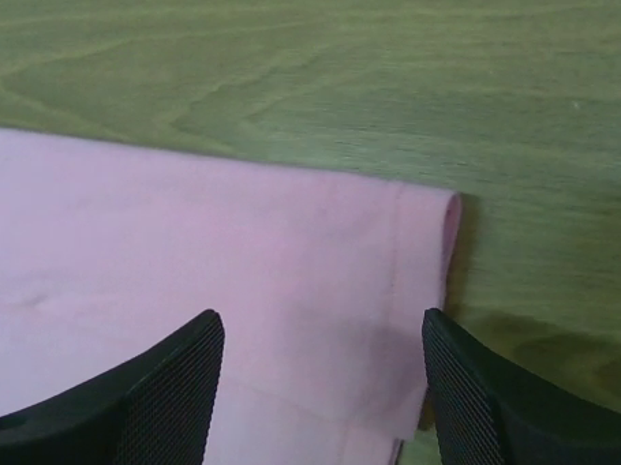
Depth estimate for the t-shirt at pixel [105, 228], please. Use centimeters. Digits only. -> 25.0
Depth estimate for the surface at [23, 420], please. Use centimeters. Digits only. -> 7.9
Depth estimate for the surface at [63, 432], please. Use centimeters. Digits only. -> 7.0
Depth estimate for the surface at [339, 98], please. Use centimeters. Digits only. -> 19.7
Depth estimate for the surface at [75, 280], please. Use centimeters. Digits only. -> 26.0
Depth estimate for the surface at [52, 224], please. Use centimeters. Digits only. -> 26.9
